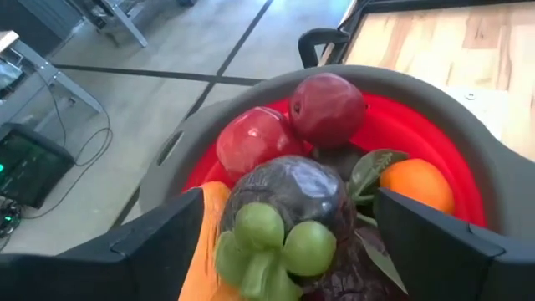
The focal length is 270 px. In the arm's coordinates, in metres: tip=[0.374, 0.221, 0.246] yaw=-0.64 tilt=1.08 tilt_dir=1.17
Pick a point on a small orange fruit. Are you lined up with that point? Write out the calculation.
Small orange fruit: at (411, 178)
Where the gripper would land if lowered straight down: (294, 200)
Gap right in the picture ≈ 0.049 m
Gap up in the picture ≈ 0.018 m
Picture right, in the arm's axes = (cos(yaw), sin(yaw)) = (cos(-0.64), sin(-0.64)) = (0.802, -0.597)
Picture up, in the arm's axes = (-sin(yaw), cos(yaw)) = (0.597, 0.802)
Move = gap right * picture right + gap up * picture up = 0.049 * (0.802, -0.597) + 0.018 * (0.597, 0.802) = (0.050, -0.015) m
New position = tip + move = (0.374, 0.221) + (0.050, -0.015) = (0.424, 0.206) m
Distance to move = sqrt(0.050^2 + (-0.015)^2) = 0.052 m
Lined up (within 0.02 m)? 0.052 >= 0.02, so no
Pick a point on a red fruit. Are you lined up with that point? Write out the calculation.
Red fruit: at (328, 105)
Where the gripper would land if lowered straight down: (294, 200)
Gap right in the picture ≈ 0.020 m
Gap up in the picture ≈ 0.057 m
Picture right, in the arm's axes = (cos(yaw), sin(yaw)) = (cos(-0.64), sin(-0.64)) = (0.802, -0.597)
Picture up, in the arm's axes = (-sin(yaw), cos(yaw)) = (0.597, 0.802)
Move = gap right * picture right + gap up * picture up = 0.020 * (0.802, -0.597) + 0.057 * (0.597, 0.802) = (0.050, 0.034) m
New position = tip + move = (0.374, 0.221) + (0.050, 0.034) = (0.424, 0.255) m
Distance to move = sqrt(0.050^2 + 0.034^2) = 0.060 m
Lined up (within 0.02 m)? 0.060 >= 0.02, so no
